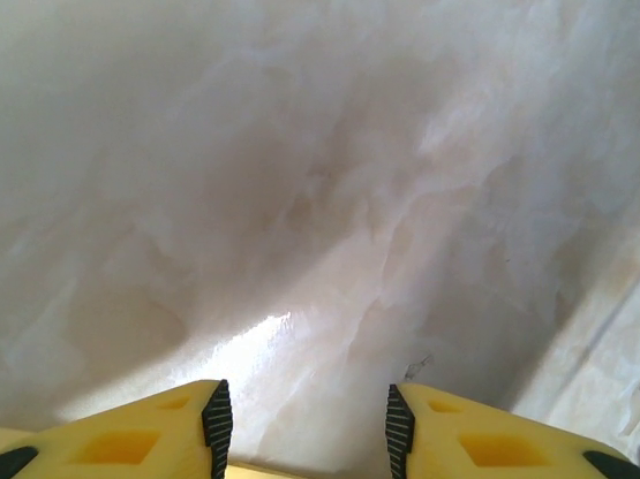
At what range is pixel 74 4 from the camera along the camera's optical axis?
0.273 feet

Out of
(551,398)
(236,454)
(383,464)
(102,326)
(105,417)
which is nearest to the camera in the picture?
(105,417)

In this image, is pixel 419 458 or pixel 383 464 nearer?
pixel 419 458

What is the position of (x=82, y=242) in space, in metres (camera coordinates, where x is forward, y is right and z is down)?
(0.091, -0.049, 0.001)

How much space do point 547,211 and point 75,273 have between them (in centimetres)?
15.2

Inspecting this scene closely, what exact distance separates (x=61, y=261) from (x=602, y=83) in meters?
0.185

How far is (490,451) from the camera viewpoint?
72 mm

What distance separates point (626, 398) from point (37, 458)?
9.98 inches

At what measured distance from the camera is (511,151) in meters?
0.150

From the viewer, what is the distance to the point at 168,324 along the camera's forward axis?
4.09 inches

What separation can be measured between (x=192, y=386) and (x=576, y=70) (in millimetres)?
160

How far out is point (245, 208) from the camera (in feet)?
0.354

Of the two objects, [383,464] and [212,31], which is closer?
[212,31]

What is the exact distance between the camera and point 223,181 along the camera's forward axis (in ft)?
0.341

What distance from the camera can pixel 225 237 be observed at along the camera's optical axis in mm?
107

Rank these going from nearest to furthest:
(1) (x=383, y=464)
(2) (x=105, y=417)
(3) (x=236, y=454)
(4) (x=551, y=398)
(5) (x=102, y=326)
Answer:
(2) (x=105, y=417)
(5) (x=102, y=326)
(3) (x=236, y=454)
(1) (x=383, y=464)
(4) (x=551, y=398)

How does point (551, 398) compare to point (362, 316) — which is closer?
point (362, 316)

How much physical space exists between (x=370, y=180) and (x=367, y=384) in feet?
0.202

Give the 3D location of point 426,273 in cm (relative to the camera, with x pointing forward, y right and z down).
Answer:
(14.1, 3.3, 1.0)

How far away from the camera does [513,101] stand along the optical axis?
5.76 inches

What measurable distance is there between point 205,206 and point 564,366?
166 millimetres

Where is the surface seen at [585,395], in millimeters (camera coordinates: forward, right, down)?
(203, 118, 69)

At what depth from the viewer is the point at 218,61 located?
9.8cm
